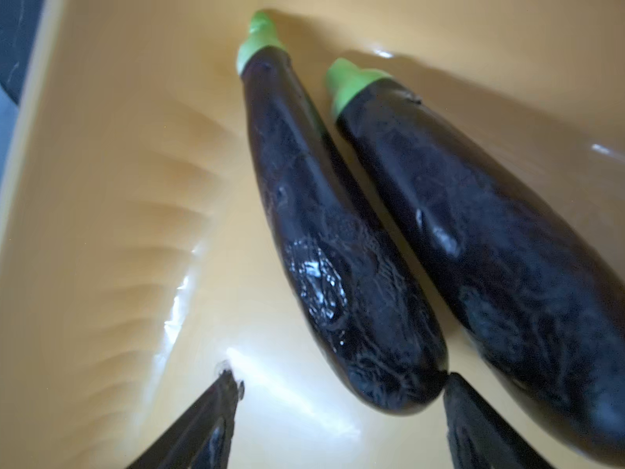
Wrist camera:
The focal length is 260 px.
Listing them right to left as the camera sees them, which should I name first, the thicker eggplant at pixel column 524, row 264 or the slimmer eggplant at pixel column 333, row 244? Answer: the thicker eggplant
Which sits closer to the frame's right border: the slimmer eggplant at pixel column 333, row 244 or the thicker eggplant at pixel column 524, row 264? Answer: the thicker eggplant
